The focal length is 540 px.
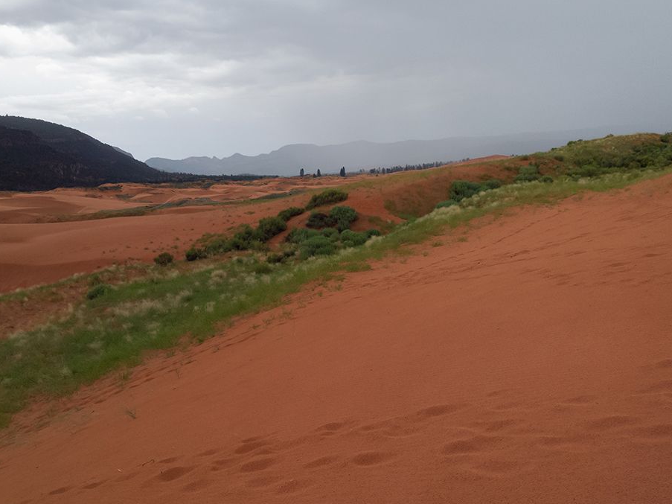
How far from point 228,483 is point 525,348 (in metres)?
2.78

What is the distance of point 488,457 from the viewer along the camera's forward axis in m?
3.14

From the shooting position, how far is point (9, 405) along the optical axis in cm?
786

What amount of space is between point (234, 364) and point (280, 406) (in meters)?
2.21

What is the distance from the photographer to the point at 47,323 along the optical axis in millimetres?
12823

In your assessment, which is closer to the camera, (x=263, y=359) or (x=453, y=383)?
(x=453, y=383)

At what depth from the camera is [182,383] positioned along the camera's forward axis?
6.77 metres

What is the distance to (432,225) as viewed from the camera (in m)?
14.6

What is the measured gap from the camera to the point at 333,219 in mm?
21415

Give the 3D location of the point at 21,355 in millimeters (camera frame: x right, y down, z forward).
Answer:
(-6222, 2047, 10017)

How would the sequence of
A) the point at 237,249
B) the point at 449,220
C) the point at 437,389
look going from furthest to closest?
the point at 237,249 → the point at 449,220 → the point at 437,389

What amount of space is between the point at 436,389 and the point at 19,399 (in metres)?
7.05

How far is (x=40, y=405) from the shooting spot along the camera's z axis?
7740 mm

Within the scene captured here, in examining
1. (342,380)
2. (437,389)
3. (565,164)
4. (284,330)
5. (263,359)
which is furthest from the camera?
(565,164)

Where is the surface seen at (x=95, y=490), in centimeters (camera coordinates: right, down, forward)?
(-186, 185, 392)

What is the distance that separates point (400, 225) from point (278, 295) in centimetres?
921

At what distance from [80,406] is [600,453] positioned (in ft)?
21.7

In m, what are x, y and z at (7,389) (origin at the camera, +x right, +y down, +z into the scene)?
(-5.56, 2.33, 8.51)

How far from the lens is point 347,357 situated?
19.1 ft

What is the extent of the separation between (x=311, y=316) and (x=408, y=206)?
611 inches

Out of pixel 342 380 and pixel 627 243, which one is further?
pixel 627 243

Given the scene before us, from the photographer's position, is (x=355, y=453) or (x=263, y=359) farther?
(x=263, y=359)

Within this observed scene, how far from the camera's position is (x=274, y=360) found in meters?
6.52
